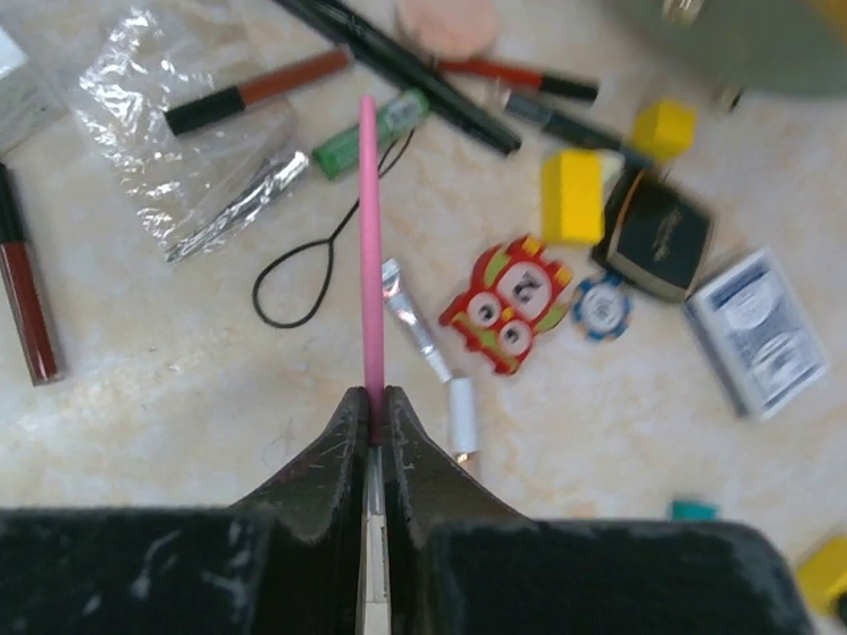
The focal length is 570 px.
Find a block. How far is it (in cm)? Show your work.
Pixel: (569, 171)
Edge pixels: (573, 150), (573, 242)
Size in the image = 242 - 150 = 92 px
True size ≈ 5.3 cm
Distance = focal length * true size / size in the image = 570 * 5.3 / 92 = 32.8 cm
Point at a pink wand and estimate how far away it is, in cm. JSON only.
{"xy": [371, 254], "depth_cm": 14.7}
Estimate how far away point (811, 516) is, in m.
0.37
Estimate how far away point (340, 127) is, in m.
0.31
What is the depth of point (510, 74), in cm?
33.0
